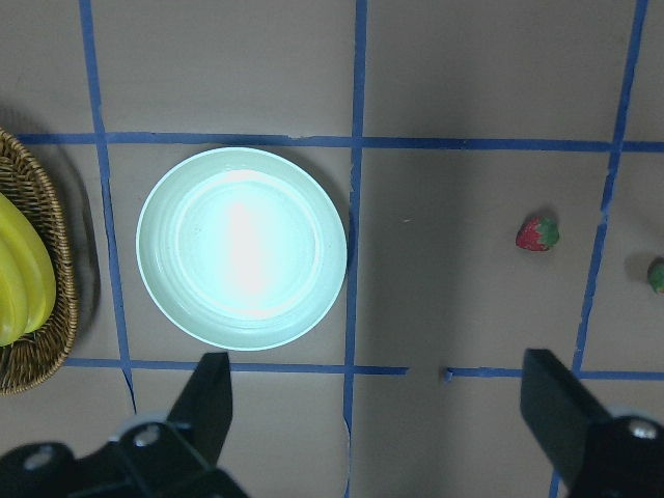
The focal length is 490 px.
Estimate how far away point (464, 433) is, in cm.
53.4
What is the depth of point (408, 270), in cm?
48.1
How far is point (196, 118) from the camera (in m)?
0.443
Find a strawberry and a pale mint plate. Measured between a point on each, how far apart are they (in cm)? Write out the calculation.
Strawberry: pixel (537, 236), depth ≈ 43.9 cm
Pale mint plate: pixel (241, 238), depth ≈ 46.7 cm
Difference across the image ≈ 27.4 cm
Depth difference = 46.7 − 43.9 = 2.8 cm
Straight-line distance = √(difference across the image² + depth difference²) = √(27.4² + 2.8²) = 27.5 cm
